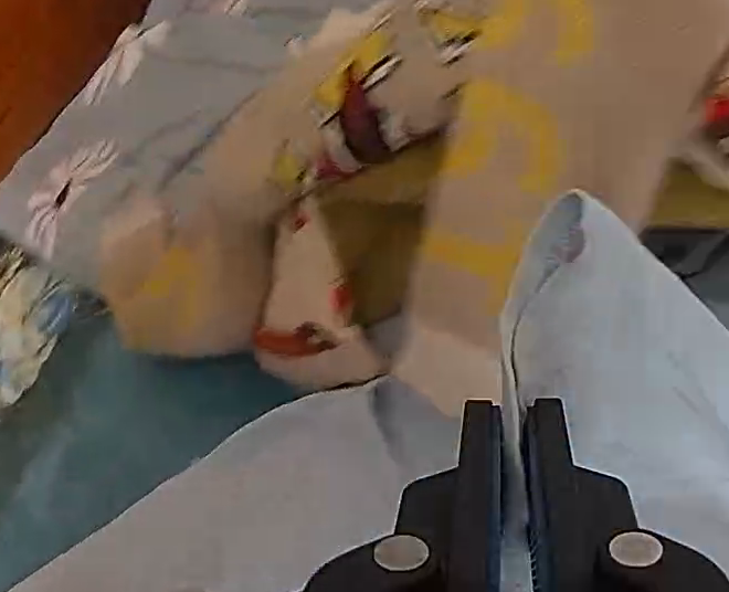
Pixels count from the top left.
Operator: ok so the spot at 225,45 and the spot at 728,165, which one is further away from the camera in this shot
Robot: The spot at 225,45.
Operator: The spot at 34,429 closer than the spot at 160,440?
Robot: No.
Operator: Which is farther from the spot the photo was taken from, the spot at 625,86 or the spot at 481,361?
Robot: The spot at 481,361.
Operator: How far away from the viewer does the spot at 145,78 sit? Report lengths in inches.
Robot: 30.7 inches.
